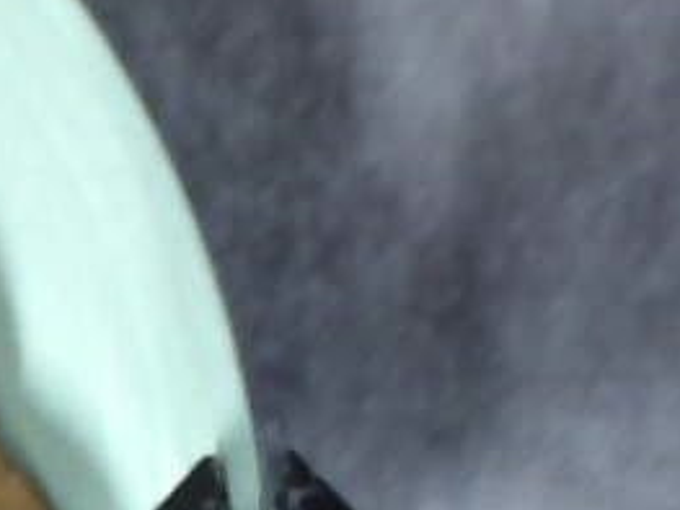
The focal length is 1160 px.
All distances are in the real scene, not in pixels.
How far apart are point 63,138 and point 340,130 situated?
3.6cm

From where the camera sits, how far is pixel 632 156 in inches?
5.26

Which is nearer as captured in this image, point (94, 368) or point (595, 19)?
point (595, 19)

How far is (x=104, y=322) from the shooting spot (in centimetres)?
15.2

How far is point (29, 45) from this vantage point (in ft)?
0.483

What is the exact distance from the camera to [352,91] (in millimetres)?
141

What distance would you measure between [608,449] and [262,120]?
0.188ft

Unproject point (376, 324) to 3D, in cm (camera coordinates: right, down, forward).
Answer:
(0.4, 0.9, 14.5)

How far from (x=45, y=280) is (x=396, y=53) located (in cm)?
5.6

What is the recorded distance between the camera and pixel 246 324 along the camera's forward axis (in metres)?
0.151

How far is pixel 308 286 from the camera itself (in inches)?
5.78

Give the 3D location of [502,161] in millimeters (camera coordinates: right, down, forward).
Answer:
(19, -11, 138)

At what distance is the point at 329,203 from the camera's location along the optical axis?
0.144 m

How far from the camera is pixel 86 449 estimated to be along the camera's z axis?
155mm

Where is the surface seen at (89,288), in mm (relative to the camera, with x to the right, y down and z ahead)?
(-33, 4, 152)

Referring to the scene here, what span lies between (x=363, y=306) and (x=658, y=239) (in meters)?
0.035

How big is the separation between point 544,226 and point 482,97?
17 millimetres

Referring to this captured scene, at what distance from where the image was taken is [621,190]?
13.4 cm

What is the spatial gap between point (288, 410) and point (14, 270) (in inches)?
1.66
